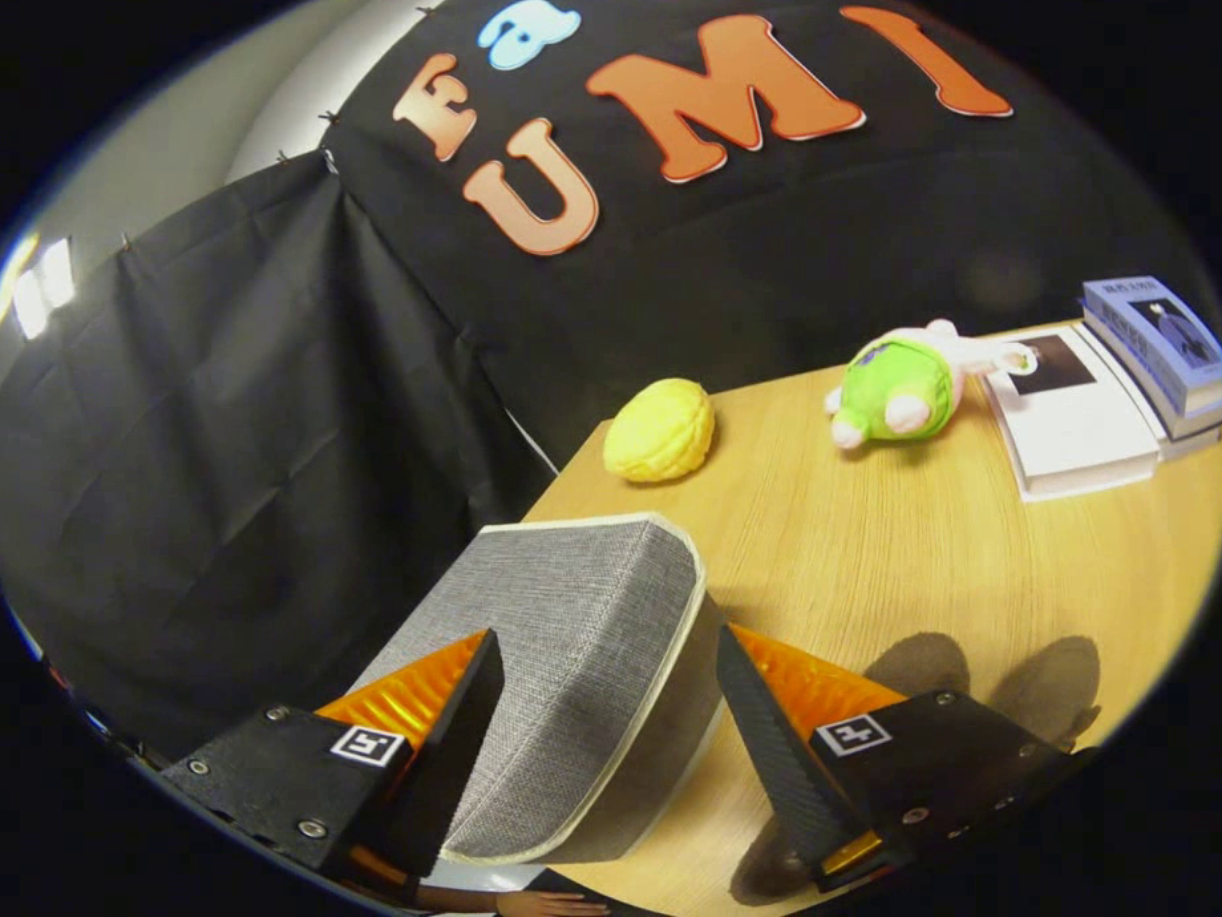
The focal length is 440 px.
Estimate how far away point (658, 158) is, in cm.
56.1
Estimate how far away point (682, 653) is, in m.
0.245
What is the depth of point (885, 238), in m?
0.475
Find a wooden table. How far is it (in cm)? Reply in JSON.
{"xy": [939, 585], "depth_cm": 25.0}
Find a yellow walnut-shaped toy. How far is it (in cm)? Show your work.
Location: (662, 428)
Edges: (607, 431), (715, 431)
Apparent size = 715 - 607 = 108 px
Actual size: about 14.8 cm
Depth = focal length * actual size / apparent size = 440 * 14.8 / 108 = 60.3 cm
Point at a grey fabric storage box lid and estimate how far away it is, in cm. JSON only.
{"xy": [581, 650], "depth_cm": 19.4}
